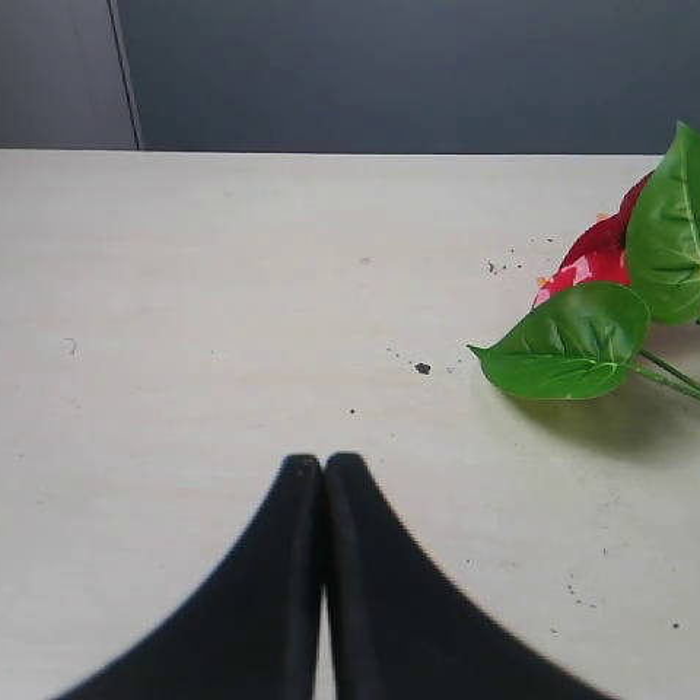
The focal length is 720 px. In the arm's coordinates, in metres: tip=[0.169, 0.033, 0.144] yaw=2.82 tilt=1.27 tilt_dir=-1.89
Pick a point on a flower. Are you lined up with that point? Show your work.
Flower: pixel (594, 263)
Going straight down, the gripper lands: below the picture
Gap right in the picture ≈ 0.145 m
Gap up in the picture ≈ 0.243 m
Picture right, in the arm's axes = (cos(yaw), sin(yaw)) = (cos(2.82), sin(2.82)) = (-0.949, 0.316)
Picture up, in the arm's axes = (-sin(yaw), cos(yaw)) = (-0.316, -0.949)
Move = gap right × picture right + gap up × picture up = 0.145 × (-0.949, 0.316) + 0.243 × (-0.316, -0.949) = (-0.214, -0.185) m
Goal = tip + move = (0.169, 0.033) + (-0.214, -0.185) = (-0.045, -0.152) m
Distance to move = √((-0.214)² + (-0.185)²) = 0.283 m
Lined up (within 0.02 m)? 0.283 ≥ 0.02, so no
